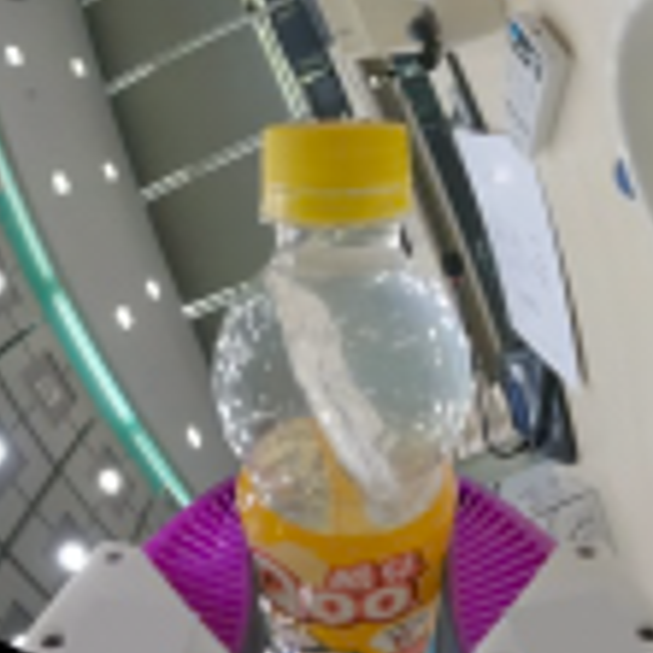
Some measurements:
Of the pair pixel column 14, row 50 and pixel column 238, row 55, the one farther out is pixel column 238, row 55.
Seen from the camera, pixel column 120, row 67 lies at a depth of 5.01 m.
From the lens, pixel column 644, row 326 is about 0.33 m away.
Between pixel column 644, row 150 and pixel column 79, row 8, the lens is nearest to pixel column 644, row 150.
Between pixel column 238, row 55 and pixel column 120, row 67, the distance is 1.42 m.
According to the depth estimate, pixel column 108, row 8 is 4.85 m from the camera.
